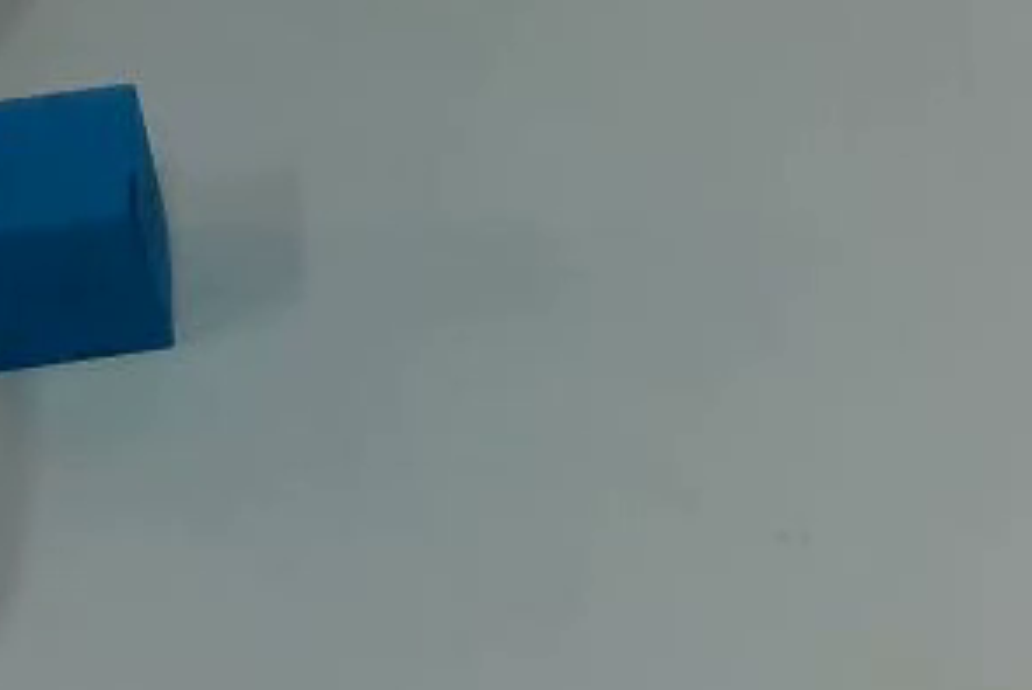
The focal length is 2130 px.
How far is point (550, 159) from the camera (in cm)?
59.7
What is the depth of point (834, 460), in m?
0.518
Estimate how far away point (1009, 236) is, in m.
0.564
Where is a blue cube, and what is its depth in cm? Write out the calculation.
Position in the image: (47, 222)
Edges: (34, 100), (69, 357)
Span in pixels = √((69 − 34)² + (357 − 100)²) = 259 px
True span ≈ 6.6 cm
Distance from the camera = focal length × true span / span in pixels = 2130 × 6.6 / 259 = 54.3 cm
